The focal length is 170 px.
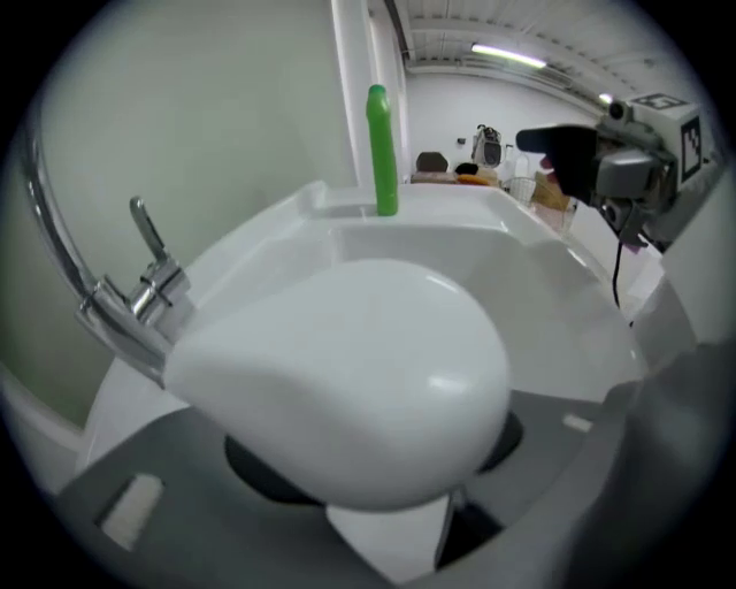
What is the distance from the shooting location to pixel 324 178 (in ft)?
2.294

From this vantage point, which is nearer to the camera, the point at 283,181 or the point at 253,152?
the point at 253,152

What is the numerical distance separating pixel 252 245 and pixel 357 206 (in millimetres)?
226

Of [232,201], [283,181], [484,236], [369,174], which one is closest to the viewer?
[484,236]

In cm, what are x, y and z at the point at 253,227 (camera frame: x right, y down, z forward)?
(-19.5, -11.0, 24.8)

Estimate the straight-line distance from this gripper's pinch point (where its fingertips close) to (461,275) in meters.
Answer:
0.253

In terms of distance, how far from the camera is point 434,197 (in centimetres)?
36.1

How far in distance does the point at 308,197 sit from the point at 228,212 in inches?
7.70

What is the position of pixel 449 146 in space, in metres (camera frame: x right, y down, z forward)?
(1.459, -2.699, 2.459)

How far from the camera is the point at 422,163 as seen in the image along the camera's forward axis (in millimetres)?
1841

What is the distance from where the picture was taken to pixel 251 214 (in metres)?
0.376

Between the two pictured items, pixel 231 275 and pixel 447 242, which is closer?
pixel 231 275

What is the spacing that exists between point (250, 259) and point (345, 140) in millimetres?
1058

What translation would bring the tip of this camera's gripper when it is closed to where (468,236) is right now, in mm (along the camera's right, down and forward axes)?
(157, -148, 150)

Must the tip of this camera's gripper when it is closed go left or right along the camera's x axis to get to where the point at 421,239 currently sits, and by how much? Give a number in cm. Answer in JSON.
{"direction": "right", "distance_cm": 8.1}

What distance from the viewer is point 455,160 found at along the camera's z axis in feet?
8.533

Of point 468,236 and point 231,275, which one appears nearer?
point 231,275

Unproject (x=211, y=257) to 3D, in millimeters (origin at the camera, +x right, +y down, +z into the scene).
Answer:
(-214, -48, 183)

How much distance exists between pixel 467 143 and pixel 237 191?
3.806m

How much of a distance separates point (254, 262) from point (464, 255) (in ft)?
1.095

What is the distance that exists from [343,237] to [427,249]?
0.498 ft

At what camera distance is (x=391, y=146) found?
235mm

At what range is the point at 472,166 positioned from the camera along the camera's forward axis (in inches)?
65.62

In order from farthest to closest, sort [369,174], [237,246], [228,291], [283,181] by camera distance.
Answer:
[369,174] → [283,181] → [237,246] → [228,291]

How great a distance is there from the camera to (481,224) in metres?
0.256

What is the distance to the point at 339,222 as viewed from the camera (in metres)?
0.308
